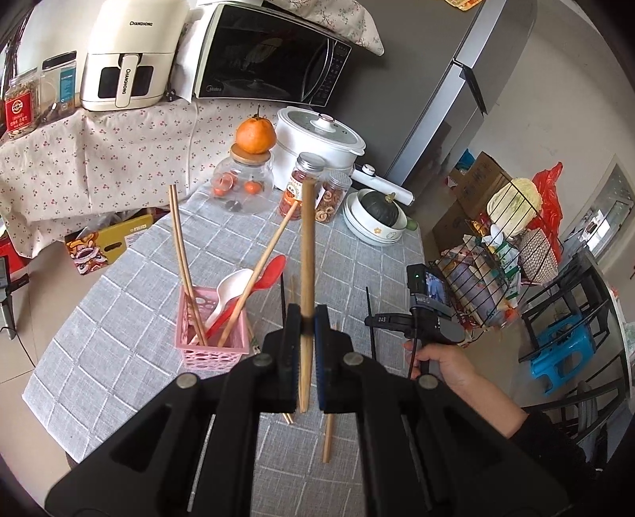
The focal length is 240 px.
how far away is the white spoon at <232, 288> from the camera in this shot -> 25.6 cm
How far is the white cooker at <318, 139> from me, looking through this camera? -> 48.3 cm
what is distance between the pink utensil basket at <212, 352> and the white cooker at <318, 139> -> 44.5 cm
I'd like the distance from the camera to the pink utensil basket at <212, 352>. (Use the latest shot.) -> 22.4 cm
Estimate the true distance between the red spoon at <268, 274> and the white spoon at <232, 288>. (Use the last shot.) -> 4.3 cm
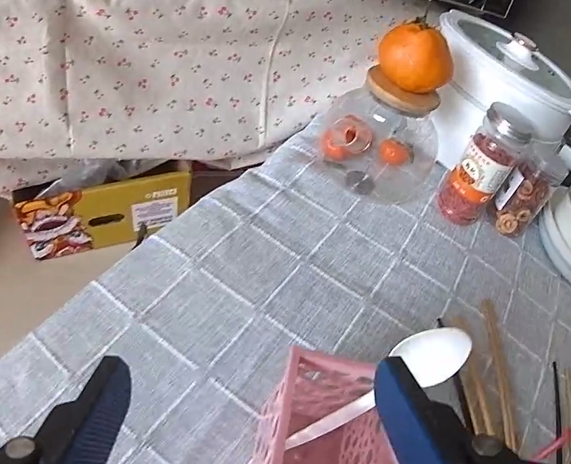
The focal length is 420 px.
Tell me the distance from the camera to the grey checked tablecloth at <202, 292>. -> 34.1 cm
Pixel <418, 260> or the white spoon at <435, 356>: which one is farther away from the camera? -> pixel <418, 260>
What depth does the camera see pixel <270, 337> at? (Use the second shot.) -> 32.9 cm
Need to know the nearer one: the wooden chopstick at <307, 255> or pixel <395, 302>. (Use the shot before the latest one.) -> the wooden chopstick at <307, 255>
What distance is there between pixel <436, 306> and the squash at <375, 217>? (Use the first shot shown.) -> 28.8 cm
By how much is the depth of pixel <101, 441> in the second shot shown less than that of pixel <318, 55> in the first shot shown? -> 45.3 cm
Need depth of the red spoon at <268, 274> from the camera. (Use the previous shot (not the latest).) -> 25.4 cm
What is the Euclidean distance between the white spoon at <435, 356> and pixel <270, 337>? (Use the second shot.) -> 16.1 cm
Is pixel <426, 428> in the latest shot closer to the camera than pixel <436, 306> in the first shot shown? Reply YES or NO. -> YES
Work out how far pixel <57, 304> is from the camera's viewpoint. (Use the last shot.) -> 56.0 cm
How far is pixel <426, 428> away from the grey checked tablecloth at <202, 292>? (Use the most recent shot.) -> 28.0 cm
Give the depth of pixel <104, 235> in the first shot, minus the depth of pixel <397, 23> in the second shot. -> -14.3 cm
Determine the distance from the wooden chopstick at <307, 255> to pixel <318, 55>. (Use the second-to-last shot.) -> 69.9 cm
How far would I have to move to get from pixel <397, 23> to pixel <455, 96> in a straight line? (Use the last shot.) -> 23.2 cm
